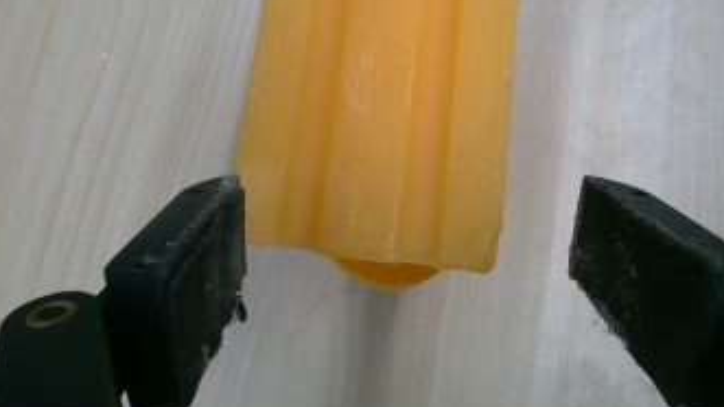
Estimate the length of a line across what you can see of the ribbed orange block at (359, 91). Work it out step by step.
Real span ~ 6.7 cm
Edge pixels: (253, 84), (508, 103)
Apparent span = sqrt((508 - 253)**2 + (103 - 84)**2) = 256 px
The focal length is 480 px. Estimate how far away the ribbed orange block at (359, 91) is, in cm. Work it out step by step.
Distance from the camera = focal length * real span / apparent span = 480 * 6.7 / 256 = 12.6 cm
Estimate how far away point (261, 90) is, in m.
0.12
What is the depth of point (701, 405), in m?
0.07
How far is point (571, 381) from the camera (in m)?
0.19
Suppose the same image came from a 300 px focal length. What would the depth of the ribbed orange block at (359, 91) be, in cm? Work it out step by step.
Distance from the camera = focal length * real span / apparent span = 300 * 6.7 / 256 = 7.9 cm
